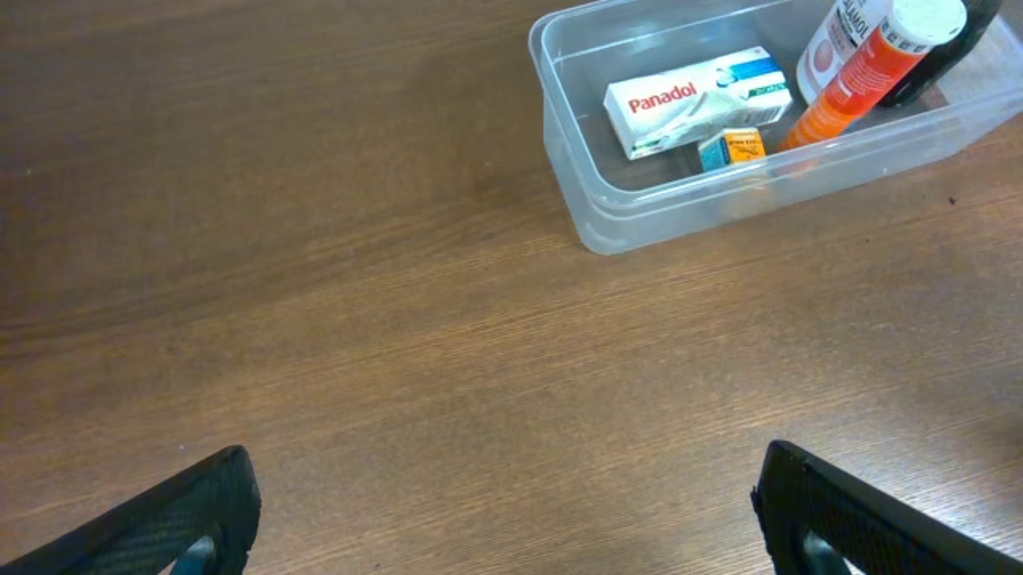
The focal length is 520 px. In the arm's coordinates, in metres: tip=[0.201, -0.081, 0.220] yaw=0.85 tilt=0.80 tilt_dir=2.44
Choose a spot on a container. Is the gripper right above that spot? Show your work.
Container: at (648, 200)
Where the gripper would land: (516, 474)
Gap right in the image ≈ 0.071 m
Gap up in the image ≈ 0.138 m
Image right, in the arm's axes = (cos(yaw), sin(yaw)) = (cos(0.85), sin(0.85)) = (0.660, 0.751)
Image up, in the arm's axes = (-sin(yaw), cos(yaw)) = (-0.751, 0.660)
Move = gap right · image right + gap up · image up = 0.071 · (0.660, 0.751) + 0.138 · (-0.751, 0.660) = (-0.057, 0.144) m
New position = tip + move = (0.201, -0.081) + (-0.057, 0.144) = (0.144, 0.063) m
Distance to move = √((-0.057)² + 0.144²) = 0.155 m
Lined up (within 0.02 m)? 0.155 ≥ 0.02, so no
